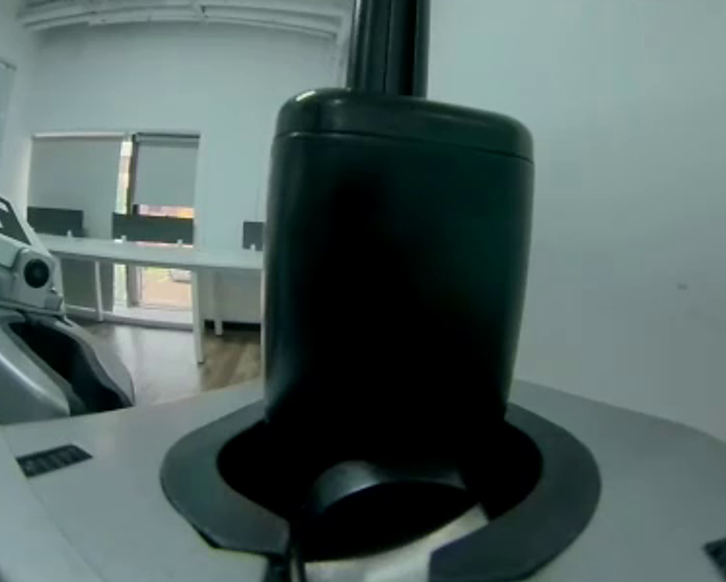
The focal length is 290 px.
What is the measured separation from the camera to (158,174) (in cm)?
226.2

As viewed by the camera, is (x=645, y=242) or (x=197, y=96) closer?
(x=645, y=242)

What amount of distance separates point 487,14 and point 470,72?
220mm

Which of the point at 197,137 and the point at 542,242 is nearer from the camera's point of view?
the point at 542,242

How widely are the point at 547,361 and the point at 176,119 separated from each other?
3.018 m

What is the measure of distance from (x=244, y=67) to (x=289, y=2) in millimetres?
699

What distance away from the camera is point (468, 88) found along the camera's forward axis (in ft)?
2.662

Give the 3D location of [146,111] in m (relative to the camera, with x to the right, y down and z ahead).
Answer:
(-1.998, -1.469, 2.020)

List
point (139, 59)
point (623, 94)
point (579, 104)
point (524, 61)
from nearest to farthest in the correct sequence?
point (623, 94), point (579, 104), point (524, 61), point (139, 59)

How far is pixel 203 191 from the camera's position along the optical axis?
89.88 inches

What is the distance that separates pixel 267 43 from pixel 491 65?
237.1 centimetres

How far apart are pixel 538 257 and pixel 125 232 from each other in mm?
3069

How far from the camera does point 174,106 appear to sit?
6.712ft

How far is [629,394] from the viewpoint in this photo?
1.409 feet

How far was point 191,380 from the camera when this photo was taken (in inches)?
72.64

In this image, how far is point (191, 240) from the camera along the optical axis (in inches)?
92.25

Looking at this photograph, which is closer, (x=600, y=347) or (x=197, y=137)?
(x=600, y=347)

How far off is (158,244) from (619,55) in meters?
3.053

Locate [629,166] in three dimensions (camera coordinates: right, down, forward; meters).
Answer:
(0.487, -0.202, 0.378)

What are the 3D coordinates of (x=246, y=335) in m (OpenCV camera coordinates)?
(-1.036, 0.420, 2.622)

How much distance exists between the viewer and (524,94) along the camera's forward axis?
1.938 feet

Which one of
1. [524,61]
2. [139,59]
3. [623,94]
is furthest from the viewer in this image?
[139,59]

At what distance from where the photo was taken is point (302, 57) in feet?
6.920
